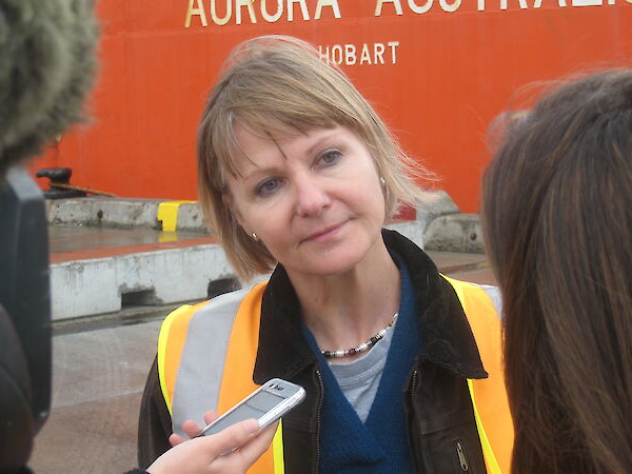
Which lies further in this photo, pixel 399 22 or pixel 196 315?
pixel 399 22

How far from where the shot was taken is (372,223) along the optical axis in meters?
2.08

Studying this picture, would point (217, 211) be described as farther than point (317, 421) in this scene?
Yes

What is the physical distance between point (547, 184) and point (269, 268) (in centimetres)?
116

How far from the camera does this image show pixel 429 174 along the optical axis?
100 inches

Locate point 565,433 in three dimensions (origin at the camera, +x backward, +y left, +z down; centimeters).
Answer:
(-137, -35, 27)

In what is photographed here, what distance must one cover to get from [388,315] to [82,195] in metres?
9.95

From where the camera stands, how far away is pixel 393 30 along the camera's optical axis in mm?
9867

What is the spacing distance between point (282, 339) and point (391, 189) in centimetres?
45

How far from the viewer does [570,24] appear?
9.02 metres

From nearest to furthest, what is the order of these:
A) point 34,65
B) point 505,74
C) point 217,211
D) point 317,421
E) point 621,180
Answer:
point 34,65
point 621,180
point 317,421
point 217,211
point 505,74

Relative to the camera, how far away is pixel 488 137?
168 cm

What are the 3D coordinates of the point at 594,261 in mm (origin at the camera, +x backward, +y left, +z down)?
(-1292, -365, 32)

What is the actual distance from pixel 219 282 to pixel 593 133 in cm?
689

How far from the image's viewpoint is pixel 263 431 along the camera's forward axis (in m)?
1.69

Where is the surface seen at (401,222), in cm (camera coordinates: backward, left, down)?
(-870, -76, -13)

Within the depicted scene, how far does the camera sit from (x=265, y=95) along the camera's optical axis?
2.05 meters

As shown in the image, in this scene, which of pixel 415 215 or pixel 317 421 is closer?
pixel 317 421

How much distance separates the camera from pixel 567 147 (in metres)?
1.35

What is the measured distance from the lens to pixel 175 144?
36.4ft

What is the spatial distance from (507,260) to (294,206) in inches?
28.2

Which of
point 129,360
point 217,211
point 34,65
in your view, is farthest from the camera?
point 129,360

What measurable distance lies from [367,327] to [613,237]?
36.6 inches
